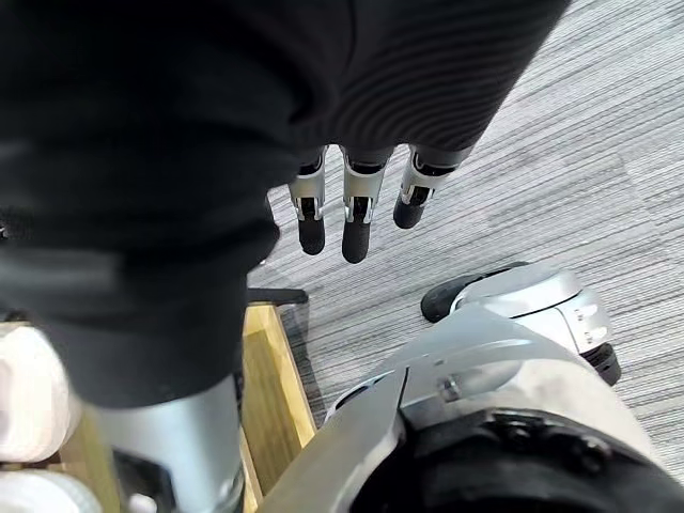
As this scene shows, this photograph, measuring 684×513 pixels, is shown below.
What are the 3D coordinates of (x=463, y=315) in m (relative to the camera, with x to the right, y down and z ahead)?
(0.080, 0.027, 0.195)

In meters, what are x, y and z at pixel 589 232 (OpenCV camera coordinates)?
(0.368, -0.057, 0.456)

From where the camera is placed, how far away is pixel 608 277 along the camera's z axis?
0.447m

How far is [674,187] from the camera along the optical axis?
0.424 metres

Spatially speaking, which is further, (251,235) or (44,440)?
(44,440)

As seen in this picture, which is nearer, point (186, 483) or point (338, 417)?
point (186, 483)

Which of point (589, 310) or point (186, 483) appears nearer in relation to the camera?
point (186, 483)

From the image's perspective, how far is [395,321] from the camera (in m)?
0.542

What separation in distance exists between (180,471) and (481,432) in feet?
0.220

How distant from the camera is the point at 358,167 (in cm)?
14.3

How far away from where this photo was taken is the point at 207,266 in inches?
2.08

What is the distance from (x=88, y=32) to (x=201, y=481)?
0.075 metres

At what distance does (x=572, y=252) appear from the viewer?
46.2 cm

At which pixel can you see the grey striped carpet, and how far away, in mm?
[577, 128], 465 mm

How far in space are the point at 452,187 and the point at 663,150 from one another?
27.8 centimetres

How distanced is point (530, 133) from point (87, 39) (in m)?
0.587

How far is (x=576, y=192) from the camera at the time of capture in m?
0.463

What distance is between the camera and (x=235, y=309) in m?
0.062
